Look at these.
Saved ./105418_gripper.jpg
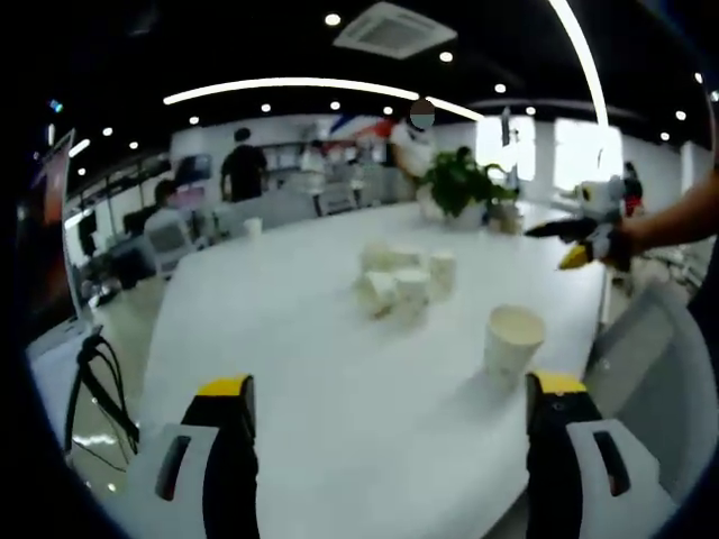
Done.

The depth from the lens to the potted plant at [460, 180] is 81.8 centimetres.
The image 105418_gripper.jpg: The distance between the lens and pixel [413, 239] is 82.5 centimetres.
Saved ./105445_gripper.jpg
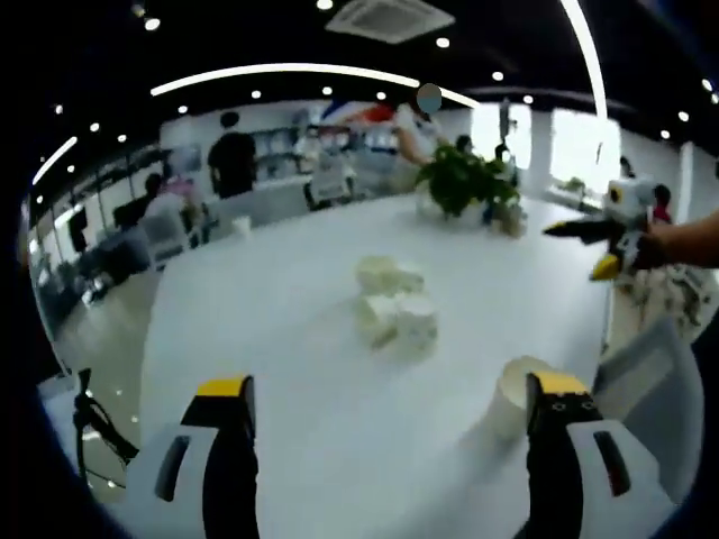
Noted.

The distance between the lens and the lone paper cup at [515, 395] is 18.9 centimetres.
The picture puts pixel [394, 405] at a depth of 28.7 centimetres.
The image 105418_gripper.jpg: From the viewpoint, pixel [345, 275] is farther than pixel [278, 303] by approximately 11.4 centimetres.
